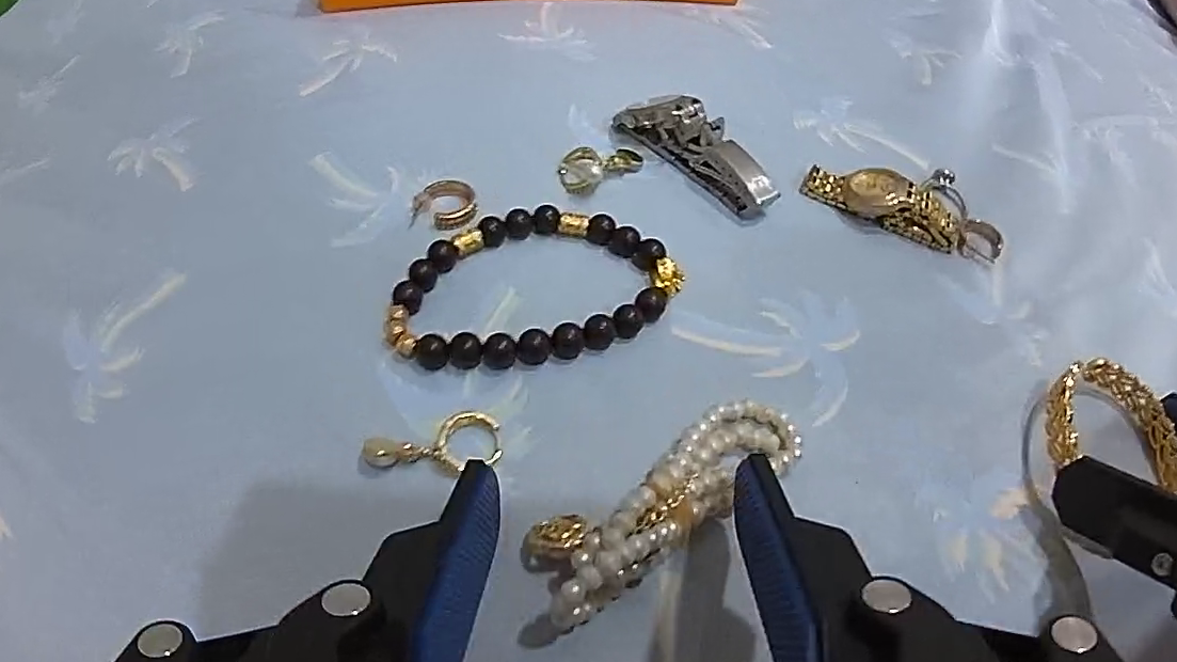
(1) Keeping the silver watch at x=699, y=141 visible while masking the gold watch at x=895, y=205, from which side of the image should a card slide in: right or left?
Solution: right
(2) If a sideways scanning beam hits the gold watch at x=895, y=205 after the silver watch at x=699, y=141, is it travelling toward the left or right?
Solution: right
